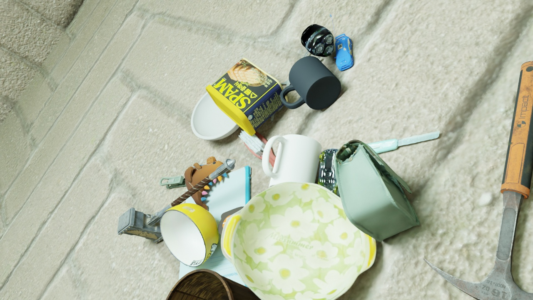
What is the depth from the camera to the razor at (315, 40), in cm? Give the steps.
Edge pixels: (300, 40), (333, 40)
Real size across the line of sight ≈ 6.5 cm
Size in pixels = 333 - 300 = 33 px
Focal length ≈ 380 px
Depth = focal length * real size / size in pixels = 380 * 6.5 / 33 = 74.8 cm
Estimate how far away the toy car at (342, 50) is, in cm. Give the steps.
Edge pixels: (341, 34), (344, 70)
Real size across the line of sight ≈ 7.0 cm
Size in pixels = sqrt((344 - 341)^2 + (70 - 34)^2) = 36 px
Depth = focal length * real size / size in pixels = 380 * 7.0 / 36 = 73.9 cm
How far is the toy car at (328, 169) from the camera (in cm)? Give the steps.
Edge pixels: (335, 148), (336, 194)
Real size across the line of sight ≈ 7.5 cm
Size in pixels = sqrt((336 - 335)^2 + (194 - 148)^2) = 46 px
Depth = focal length * real size / size in pixels = 380 * 7.5 / 46 = 62.0 cm
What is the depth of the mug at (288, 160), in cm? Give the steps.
Edge pixels: (261, 159), (319, 159)
Real size across the line of sight ≈ 9.7 cm
Size in pixels = 319 - 261 = 58 px
Depth = focal length * real size / size in pixels = 380 * 9.7 / 58 = 63.6 cm
